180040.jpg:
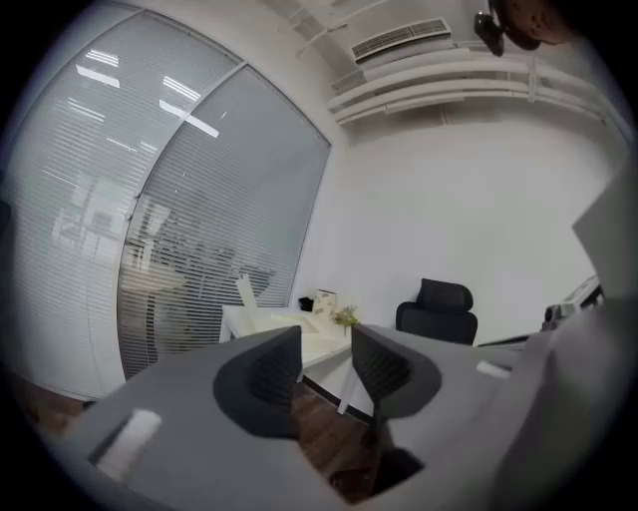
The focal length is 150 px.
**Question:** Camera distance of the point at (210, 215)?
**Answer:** Somewhere near 68.4 centimetres.

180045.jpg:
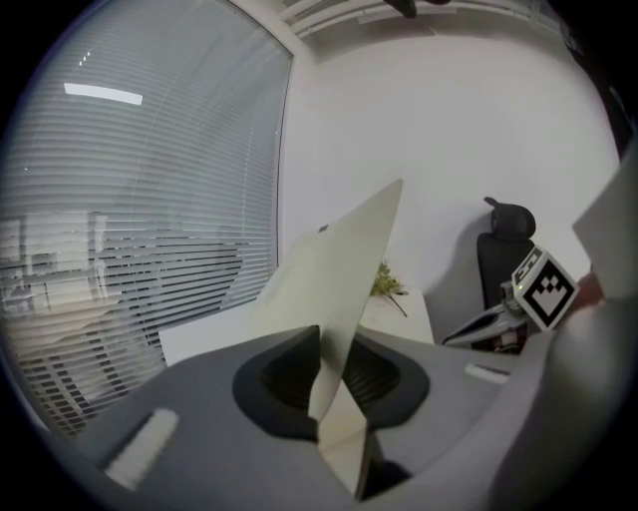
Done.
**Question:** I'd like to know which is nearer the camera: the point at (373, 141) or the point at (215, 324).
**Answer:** the point at (215, 324)

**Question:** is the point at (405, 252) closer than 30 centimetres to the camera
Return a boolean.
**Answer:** False

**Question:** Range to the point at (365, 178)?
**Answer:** Somewhere near 71.5 centimetres.

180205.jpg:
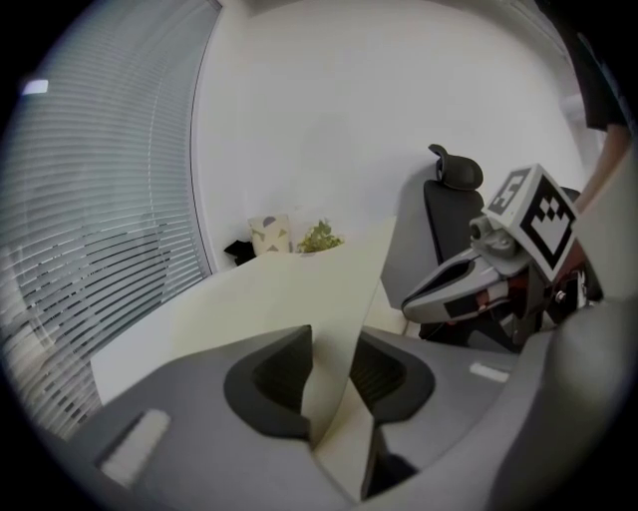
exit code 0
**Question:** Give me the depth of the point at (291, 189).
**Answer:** Estimated at 65.1 centimetres.

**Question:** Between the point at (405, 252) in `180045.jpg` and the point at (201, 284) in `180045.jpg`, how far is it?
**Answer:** Close to 82.8 centimetres.

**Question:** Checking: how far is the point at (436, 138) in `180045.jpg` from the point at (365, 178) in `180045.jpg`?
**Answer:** Roughly 42.5 centimetres in a straight line.

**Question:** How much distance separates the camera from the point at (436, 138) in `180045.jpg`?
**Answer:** It's roughly 51.5 centimetres from the lens.

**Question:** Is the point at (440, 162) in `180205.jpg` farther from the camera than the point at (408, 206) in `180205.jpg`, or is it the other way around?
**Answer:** Farther: the point at (408, 206) in `180205.jpg`

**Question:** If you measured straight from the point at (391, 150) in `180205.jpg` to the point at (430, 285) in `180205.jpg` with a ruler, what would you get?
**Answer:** roughly 63.5 centimetres

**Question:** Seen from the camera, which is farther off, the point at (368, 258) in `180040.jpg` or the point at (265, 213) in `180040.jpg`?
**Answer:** The point at (368, 258) in `180040.jpg` is the more distant one.

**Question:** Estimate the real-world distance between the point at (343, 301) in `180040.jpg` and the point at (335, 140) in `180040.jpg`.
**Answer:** Estimated: 160.3 centimetres.

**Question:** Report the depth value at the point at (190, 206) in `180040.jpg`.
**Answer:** Maybe 59.9 centimetres.

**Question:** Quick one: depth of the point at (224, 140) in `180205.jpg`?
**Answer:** That's 51.0 centimetres.

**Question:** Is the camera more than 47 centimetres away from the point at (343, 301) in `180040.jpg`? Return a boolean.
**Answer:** True

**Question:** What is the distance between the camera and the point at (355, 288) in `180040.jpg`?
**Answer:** Around 110.6 centimetres.

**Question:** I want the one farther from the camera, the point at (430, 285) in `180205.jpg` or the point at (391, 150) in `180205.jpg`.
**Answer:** I think the point at (391, 150) in `180205.jpg`.

